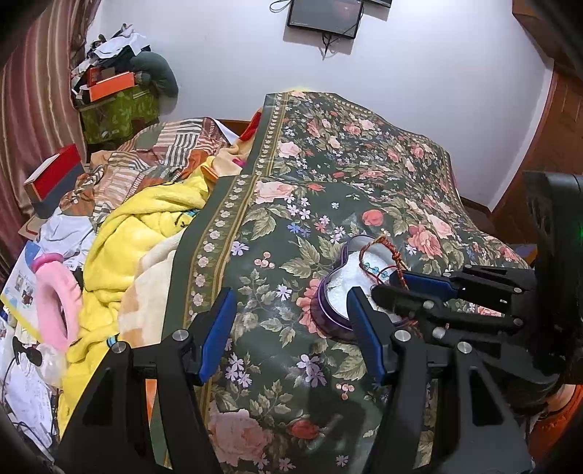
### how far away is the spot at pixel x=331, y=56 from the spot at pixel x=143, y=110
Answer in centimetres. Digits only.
119.6

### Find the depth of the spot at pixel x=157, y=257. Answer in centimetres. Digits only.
21.2

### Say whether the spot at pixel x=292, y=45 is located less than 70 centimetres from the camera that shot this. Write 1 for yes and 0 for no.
0

